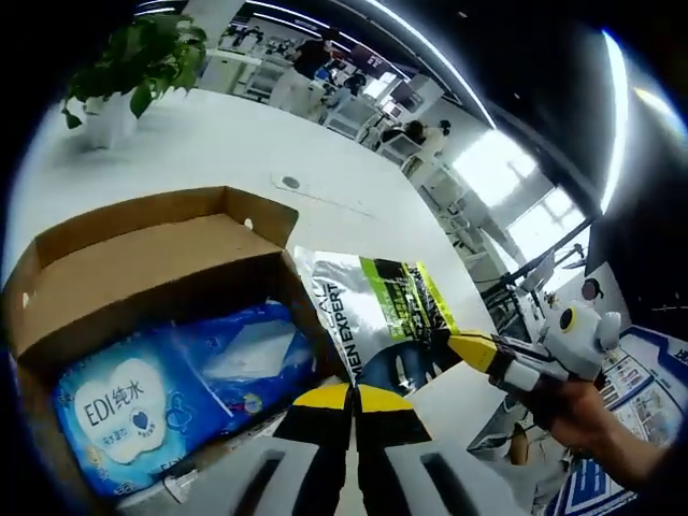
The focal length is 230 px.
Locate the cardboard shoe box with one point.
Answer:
(151, 253)

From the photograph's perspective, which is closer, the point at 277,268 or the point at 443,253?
the point at 277,268

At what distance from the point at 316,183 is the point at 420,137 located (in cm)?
249.5

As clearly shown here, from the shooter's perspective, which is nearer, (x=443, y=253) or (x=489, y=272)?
(x=443, y=253)

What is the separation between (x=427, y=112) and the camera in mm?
4255

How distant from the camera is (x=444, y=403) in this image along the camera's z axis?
33.9 centimetres

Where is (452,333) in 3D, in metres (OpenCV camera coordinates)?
(0.095, 0.052, 0.200)

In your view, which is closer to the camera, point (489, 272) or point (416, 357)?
point (416, 357)

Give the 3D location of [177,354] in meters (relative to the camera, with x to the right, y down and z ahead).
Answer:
(-0.140, 0.059, 0.132)

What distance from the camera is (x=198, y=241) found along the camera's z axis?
18.2 centimetres

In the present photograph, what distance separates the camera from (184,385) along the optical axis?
124mm

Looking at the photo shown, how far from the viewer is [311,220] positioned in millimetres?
401

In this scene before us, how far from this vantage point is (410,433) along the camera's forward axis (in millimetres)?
61

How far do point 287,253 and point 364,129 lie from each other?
295.2cm

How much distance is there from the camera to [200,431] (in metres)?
0.115

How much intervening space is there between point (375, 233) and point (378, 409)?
18.27 inches

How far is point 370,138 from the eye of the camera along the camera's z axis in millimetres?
2757

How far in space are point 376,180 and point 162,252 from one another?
72.9 cm
